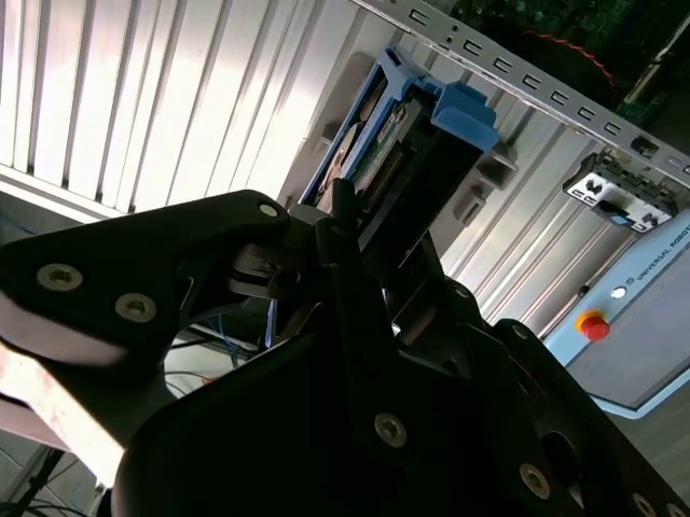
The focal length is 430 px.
**Question:** Camera distance of the spot at x=399, y=447?
**Answer:** 0.065 metres

**Question:** distance from camera to the spot at x=516, y=332?
**Answer:** 0.120 metres

**Question:** The spot at x=523, y=86 or the spot at x=549, y=355: which one is farther away from the camera?
**Answer:** The spot at x=523, y=86

**Question:** What depth would a depth sensor at the camera report for the spot at x=526, y=461?
**Answer:** 0.073 metres

**Question:** Out of the spot at x=100, y=462 and the spot at x=645, y=19, which one is the farther away?
**Answer:** The spot at x=645, y=19

